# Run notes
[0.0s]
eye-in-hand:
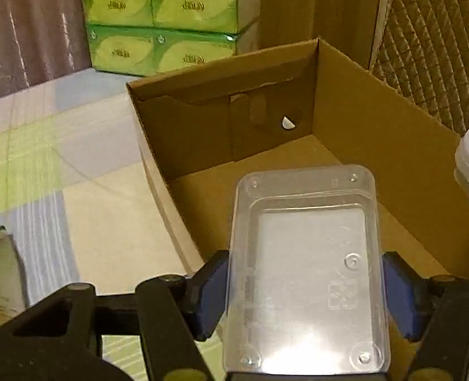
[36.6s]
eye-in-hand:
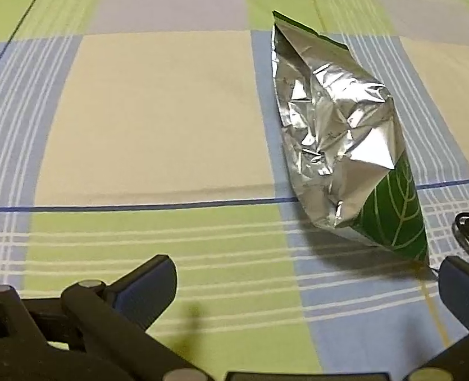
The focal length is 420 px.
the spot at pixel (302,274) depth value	21.8 cm
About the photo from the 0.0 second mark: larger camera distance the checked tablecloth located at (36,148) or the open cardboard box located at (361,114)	The checked tablecloth
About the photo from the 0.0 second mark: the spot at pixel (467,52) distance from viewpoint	66.1 cm
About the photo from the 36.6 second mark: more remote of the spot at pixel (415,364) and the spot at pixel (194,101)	The spot at pixel (194,101)
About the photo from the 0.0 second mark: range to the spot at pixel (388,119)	36.0 cm
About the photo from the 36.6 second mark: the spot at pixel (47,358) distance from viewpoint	6.6 cm
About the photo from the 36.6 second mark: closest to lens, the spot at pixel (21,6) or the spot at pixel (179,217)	The spot at pixel (179,217)
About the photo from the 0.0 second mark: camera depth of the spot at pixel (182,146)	43.8 cm
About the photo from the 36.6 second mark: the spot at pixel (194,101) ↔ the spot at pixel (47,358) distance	24.0 cm
